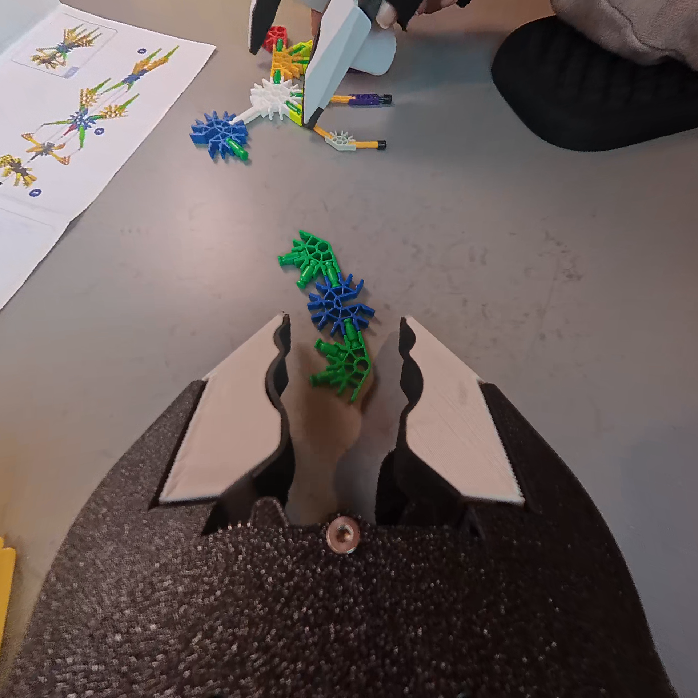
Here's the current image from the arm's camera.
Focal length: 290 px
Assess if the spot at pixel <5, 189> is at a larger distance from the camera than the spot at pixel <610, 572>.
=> Yes
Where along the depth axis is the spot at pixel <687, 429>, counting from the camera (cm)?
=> 15.1 centimeters
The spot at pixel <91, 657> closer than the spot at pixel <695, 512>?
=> Yes
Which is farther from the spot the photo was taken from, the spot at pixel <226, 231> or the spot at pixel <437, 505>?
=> The spot at pixel <226, 231>
